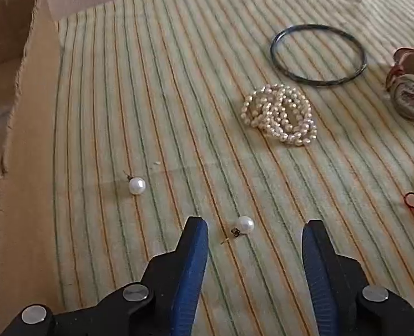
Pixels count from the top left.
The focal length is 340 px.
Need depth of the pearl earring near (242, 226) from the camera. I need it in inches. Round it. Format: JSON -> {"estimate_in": 6}
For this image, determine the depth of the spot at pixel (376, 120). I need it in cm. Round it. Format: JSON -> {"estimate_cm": 19}
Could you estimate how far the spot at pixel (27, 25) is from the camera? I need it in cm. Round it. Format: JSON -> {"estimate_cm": 24}
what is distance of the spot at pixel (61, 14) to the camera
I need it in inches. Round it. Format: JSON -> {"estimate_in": 12}
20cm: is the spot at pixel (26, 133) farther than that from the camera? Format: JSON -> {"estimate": false}
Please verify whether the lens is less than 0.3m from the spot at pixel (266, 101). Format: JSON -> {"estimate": true}
